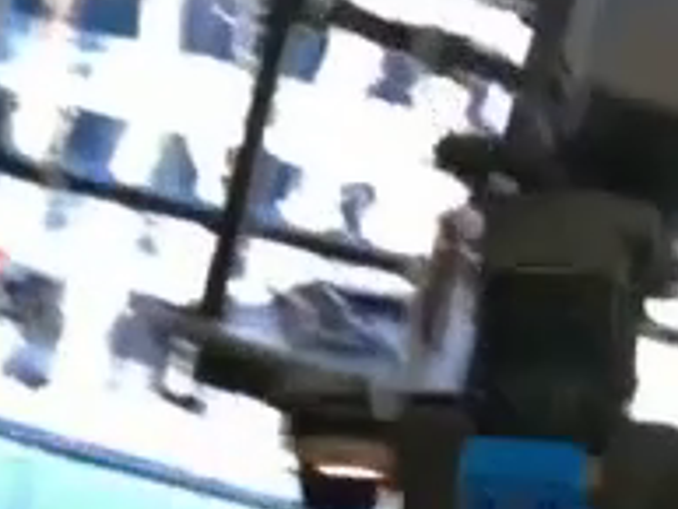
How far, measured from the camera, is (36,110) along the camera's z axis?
11.772 ft

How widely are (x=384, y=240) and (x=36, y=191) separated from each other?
109.7cm

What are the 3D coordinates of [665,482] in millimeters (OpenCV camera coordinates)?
(114, 80, 391)

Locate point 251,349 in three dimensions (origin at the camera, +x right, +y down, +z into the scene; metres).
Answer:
(-0.093, 0.101, 1.193)

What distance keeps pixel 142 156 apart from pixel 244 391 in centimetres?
246.5

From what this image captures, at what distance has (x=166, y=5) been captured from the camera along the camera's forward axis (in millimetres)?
3550

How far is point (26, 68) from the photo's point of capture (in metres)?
3.585

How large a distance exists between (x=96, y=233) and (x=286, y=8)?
246.0cm

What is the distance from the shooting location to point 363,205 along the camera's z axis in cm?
339.2

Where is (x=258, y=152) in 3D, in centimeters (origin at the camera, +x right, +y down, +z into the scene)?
(-8.8, -10.7, 125.6)

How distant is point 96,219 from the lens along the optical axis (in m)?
3.554

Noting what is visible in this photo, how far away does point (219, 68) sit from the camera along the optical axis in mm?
3541

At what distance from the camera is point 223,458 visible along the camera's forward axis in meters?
3.482

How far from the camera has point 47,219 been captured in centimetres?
356.5

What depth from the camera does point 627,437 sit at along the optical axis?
15.42 inches
